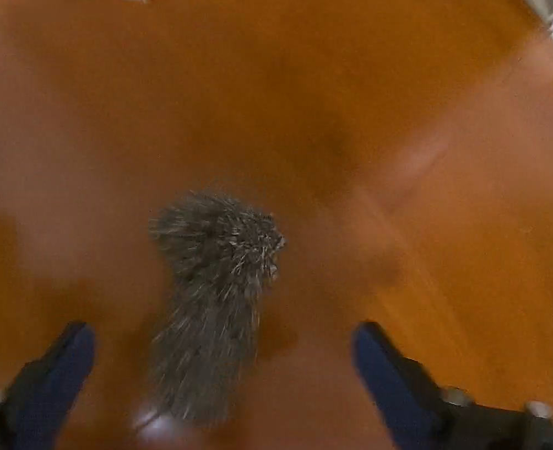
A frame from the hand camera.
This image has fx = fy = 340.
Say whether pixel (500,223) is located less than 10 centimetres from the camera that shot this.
No
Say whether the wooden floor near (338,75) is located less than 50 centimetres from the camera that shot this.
Yes
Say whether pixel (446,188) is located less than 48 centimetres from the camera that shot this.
Yes
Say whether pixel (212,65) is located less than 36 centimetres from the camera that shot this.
Yes
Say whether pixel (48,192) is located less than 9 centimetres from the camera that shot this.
No
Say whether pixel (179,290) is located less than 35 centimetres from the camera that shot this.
Yes
